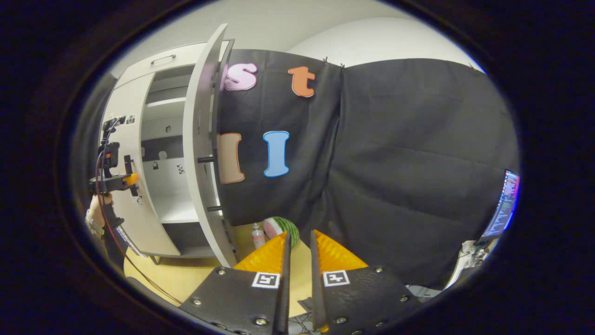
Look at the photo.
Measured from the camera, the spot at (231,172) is 22 in away.
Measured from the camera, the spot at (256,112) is 21 in away.
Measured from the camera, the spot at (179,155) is 15 in away.
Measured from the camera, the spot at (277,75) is 21 in away.
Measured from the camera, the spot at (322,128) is 25 in away.
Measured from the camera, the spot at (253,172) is 24 in away.
